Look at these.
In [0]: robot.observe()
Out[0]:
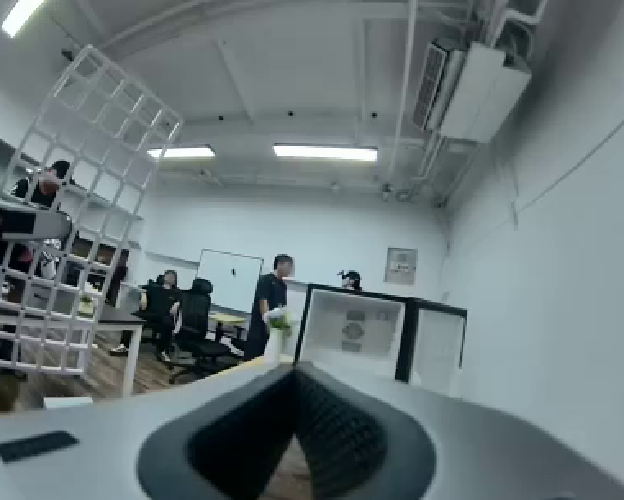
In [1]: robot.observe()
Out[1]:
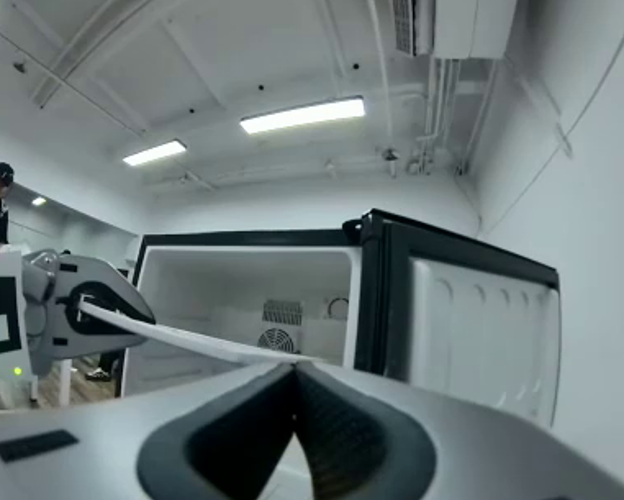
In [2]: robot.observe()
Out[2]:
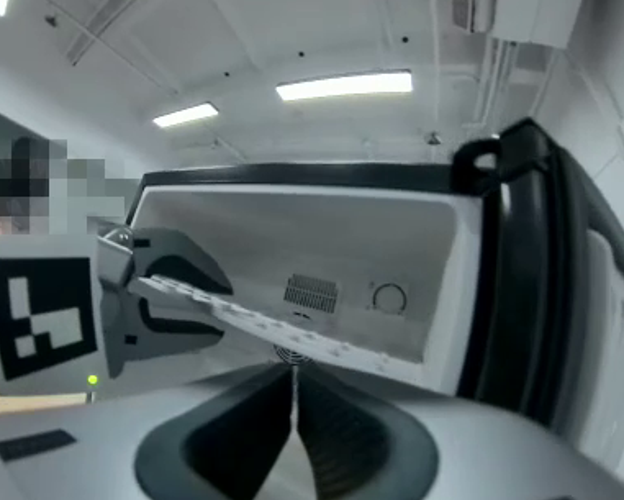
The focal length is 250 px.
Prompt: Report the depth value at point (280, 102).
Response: approx. 9.3 feet

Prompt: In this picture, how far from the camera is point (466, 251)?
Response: approx. 0.4 feet

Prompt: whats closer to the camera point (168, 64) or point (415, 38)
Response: point (415, 38)

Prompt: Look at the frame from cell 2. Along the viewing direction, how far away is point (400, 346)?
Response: approx. 1.0 feet

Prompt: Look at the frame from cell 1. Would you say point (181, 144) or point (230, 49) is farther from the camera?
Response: point (181, 144)

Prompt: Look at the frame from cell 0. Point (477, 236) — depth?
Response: approx. 8.9 feet

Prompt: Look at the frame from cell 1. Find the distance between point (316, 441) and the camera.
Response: approx. 0.3 feet

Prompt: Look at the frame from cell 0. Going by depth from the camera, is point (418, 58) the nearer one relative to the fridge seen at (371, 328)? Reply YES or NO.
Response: NO

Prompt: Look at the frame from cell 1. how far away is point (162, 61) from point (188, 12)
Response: approx. 2.4 feet

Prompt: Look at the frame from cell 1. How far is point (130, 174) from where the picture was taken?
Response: approx. 13.3 feet

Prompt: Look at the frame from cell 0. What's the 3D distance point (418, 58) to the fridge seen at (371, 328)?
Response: approx. 7.9 feet

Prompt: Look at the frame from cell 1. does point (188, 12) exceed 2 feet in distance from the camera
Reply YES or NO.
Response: YES

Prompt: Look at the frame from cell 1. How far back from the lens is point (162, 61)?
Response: approx. 6.7 feet

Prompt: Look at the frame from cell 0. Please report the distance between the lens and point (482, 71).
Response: approx. 4.5 feet

